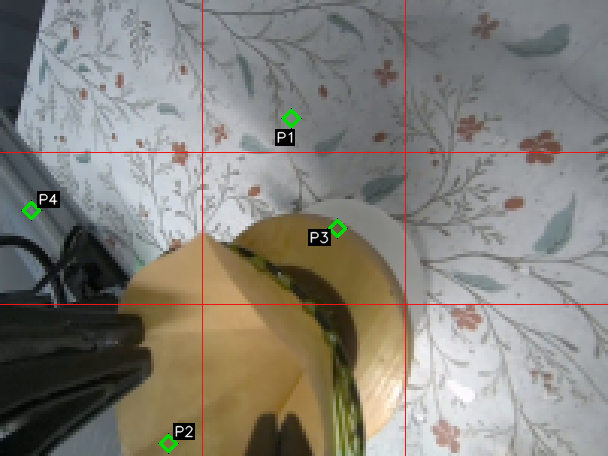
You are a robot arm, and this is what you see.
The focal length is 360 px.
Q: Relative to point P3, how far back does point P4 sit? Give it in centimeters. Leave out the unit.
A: 26.6
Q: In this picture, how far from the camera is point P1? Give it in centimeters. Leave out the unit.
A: 25.9
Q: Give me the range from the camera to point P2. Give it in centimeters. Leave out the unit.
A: 12.6
